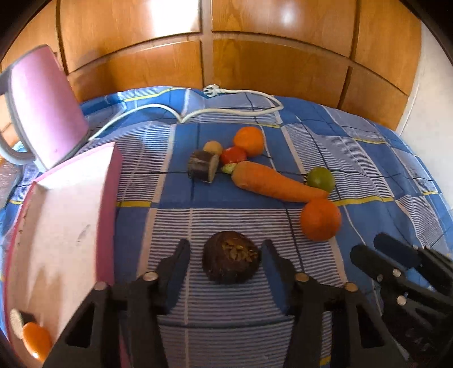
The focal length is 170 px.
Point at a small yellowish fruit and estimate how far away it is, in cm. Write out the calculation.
Pixel: (213, 147)
Edges: (204, 143), (222, 150)
Size in pixels = sqrt((222 - 204)^2 + (150 - 143)^2) = 19 px
Real size ≈ 2.3 cm
Distance = focal length * real size / size in pixels = 170 * 2.3 / 19 = 20.6 cm
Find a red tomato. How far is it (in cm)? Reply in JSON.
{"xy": [234, 156], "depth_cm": 19.1}
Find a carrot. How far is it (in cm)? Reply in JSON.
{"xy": [275, 183], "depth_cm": 16.4}
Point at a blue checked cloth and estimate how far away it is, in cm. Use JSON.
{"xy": [226, 221], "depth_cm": 15.7}
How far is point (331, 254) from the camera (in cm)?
13.4
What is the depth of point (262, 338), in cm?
9.1
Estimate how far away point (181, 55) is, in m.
0.281
